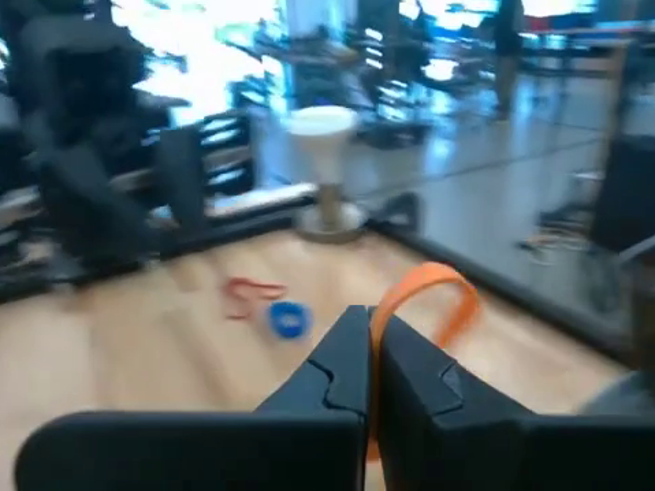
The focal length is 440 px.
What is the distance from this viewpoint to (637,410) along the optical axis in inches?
6.66

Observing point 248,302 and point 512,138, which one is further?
point 512,138

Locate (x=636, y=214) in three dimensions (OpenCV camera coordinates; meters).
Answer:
(1.506, -0.153, 2.116)

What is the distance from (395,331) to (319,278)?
46.4 centimetres

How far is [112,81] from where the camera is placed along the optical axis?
0.833 ft

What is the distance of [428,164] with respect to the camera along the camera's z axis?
3691mm

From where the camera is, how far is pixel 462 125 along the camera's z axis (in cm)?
399.3

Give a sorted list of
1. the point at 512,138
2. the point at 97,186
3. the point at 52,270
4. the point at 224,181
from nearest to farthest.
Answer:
the point at 97,186 < the point at 224,181 < the point at 52,270 < the point at 512,138

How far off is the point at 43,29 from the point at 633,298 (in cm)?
32.1

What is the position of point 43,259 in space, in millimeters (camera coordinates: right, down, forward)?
(-379, 18, 588)

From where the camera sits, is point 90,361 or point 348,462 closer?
point 348,462

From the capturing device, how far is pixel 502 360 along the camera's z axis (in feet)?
1.311

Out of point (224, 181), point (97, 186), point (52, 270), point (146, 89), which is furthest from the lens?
point (52, 270)

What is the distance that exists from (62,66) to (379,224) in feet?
1.559

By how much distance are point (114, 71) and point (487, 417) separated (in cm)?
27.1

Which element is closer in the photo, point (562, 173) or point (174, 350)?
point (174, 350)

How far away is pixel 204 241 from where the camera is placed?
638mm

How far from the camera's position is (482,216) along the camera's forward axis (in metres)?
2.769

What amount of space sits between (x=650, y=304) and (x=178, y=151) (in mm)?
238

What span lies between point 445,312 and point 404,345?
408 millimetres

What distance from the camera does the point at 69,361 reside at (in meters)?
0.427

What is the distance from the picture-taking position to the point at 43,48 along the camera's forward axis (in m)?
0.242

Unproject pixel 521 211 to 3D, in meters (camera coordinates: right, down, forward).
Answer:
(1.252, -0.220, 2.824)
